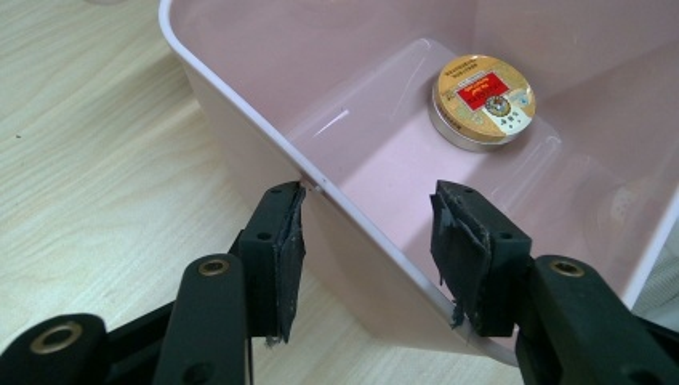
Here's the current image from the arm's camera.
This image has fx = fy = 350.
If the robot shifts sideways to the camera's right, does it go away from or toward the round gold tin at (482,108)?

Toward.

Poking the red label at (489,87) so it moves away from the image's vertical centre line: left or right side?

Left.

